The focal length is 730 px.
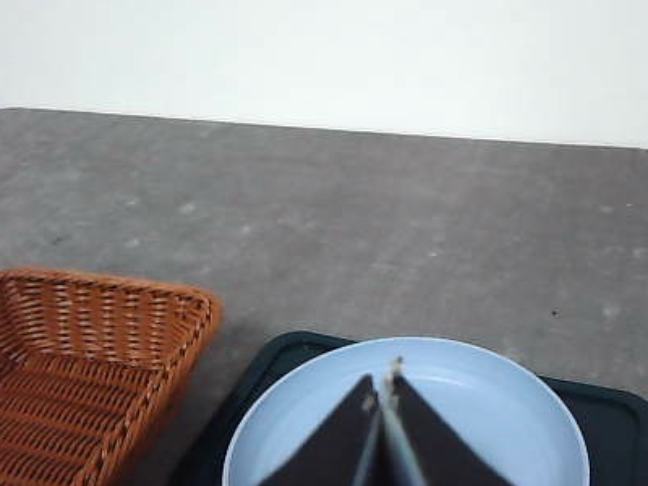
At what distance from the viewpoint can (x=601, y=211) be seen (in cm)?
63.9

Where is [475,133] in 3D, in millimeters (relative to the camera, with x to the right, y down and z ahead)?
(167, -121, 795)

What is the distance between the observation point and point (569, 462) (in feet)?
1.265

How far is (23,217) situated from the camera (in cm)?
75.7

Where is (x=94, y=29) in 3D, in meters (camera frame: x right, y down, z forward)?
(-0.276, -0.259, 0.919)

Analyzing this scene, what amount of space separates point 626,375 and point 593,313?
0.067m

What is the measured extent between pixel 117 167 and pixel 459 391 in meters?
0.522

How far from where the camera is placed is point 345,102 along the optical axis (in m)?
0.837

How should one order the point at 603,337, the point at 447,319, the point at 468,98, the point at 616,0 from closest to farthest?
the point at 603,337 < the point at 447,319 < the point at 616,0 < the point at 468,98

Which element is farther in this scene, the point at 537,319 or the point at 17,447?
the point at 537,319

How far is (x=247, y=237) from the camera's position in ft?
2.215

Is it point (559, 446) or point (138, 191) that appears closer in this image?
point (559, 446)

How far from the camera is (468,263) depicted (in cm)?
59.7

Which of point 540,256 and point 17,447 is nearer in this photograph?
point 17,447

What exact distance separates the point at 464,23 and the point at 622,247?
0.952 ft

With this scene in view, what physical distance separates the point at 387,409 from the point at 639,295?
0.479 meters

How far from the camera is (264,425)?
0.440 metres

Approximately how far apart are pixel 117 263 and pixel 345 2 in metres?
0.359

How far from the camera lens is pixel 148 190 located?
778 millimetres

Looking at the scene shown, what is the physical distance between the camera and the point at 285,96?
864 mm

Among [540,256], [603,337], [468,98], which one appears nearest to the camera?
[603,337]

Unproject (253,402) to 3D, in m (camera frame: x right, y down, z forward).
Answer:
(-0.046, 0.105, 0.485)

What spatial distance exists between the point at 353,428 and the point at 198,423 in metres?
0.397
